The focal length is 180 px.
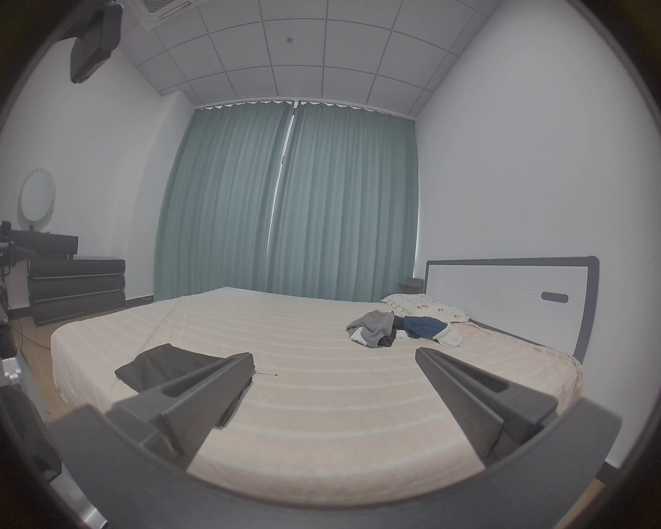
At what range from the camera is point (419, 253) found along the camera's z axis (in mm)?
1924

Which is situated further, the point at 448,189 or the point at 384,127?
the point at 384,127

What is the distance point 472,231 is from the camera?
1141 millimetres

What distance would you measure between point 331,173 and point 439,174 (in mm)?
1194

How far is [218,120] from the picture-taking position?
1836 millimetres

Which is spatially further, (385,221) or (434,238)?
(385,221)

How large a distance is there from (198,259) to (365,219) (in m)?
2.032

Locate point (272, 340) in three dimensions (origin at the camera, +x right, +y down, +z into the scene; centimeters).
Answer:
(-22.6, 29.2, 64.6)

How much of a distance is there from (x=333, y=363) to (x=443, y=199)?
175.8cm

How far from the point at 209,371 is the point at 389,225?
2114 millimetres

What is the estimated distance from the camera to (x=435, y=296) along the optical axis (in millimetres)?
1482

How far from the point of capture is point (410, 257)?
200.7 cm

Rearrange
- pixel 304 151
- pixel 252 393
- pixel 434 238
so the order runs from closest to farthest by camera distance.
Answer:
pixel 252 393
pixel 434 238
pixel 304 151

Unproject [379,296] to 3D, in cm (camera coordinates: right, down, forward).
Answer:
(57.4, 36.1, 200.8)

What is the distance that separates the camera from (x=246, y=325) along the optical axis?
0.750m

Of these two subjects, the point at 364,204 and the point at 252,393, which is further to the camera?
the point at 364,204

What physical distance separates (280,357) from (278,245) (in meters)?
1.510

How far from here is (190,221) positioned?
183.0 centimetres

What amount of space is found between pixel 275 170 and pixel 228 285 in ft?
4.706

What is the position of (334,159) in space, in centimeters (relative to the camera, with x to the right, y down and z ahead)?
(5.7, -125.6, 193.0)

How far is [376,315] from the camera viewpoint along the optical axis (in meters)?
0.767

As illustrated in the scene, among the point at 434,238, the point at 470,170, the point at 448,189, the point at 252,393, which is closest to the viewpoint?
the point at 252,393

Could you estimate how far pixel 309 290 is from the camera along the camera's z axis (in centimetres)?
190.9
